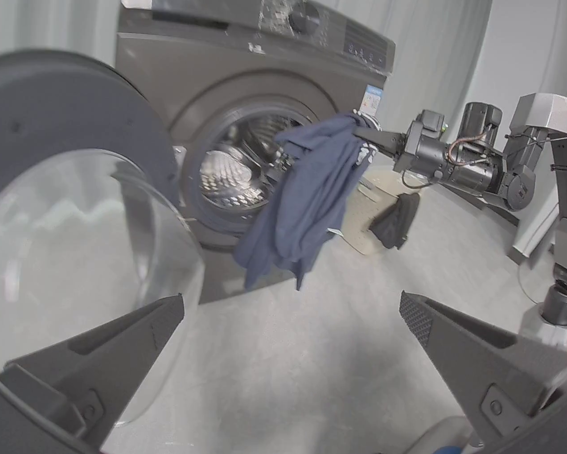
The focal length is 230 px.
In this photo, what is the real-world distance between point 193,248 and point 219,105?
247 millimetres

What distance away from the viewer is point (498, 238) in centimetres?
160.6

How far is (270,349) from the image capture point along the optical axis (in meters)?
0.671

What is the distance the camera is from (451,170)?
270mm

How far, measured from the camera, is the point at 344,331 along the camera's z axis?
0.765 metres

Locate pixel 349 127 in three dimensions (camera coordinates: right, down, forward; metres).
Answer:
(0.098, -0.144, 0.311)

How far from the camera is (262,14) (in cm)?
26.9

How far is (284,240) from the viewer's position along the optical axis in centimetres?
37.0

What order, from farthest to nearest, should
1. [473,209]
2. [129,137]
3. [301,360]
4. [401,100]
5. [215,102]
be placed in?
[473,209]
[401,100]
[301,360]
[215,102]
[129,137]

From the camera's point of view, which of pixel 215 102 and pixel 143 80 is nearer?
pixel 143 80

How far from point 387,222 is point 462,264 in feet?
2.520

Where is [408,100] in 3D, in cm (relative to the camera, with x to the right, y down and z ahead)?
(91.1, -88.3, 137.1)

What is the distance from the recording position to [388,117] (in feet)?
4.599

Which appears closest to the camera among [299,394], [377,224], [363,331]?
[299,394]

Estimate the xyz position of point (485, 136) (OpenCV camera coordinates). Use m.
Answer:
(0.272, -0.108, 0.230)

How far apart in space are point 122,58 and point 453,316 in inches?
16.90

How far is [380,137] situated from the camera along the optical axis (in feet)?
0.975

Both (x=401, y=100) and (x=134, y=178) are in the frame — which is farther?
(x=401, y=100)

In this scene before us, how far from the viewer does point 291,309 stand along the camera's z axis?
2.611 feet

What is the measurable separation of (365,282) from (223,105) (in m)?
0.875

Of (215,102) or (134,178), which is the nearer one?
(134,178)

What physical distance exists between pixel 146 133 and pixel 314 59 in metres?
0.332

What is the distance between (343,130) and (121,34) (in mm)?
356
